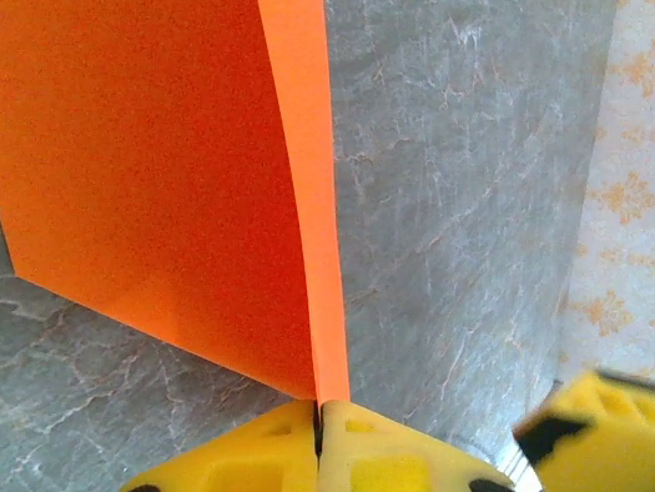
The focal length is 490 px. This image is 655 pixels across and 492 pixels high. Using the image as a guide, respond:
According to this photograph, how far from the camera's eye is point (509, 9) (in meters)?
0.265

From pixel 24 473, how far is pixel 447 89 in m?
0.208

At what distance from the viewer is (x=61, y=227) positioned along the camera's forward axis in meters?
0.087

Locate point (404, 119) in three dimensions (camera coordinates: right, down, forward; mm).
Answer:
(31, -51, 198)

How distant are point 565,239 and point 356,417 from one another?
0.469 m

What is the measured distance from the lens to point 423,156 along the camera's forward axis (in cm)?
21.7

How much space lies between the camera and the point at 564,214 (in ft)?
1.535

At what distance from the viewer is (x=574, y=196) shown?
1.607 ft

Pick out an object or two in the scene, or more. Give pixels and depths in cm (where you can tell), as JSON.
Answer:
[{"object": "grey table", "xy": [467, 192], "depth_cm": 26.4}, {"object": "paper", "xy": [142, 142]}]

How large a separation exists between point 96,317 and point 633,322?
2.091 feet

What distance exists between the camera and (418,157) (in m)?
0.214

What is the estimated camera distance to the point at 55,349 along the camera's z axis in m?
0.102

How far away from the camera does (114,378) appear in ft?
0.375

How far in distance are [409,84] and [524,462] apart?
19.03 inches

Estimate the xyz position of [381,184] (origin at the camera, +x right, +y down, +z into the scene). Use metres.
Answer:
(0.021, -0.024, 0.193)

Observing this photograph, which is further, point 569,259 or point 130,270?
point 569,259

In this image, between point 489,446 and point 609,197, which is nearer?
point 489,446

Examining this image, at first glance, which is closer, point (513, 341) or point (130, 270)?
point (130, 270)
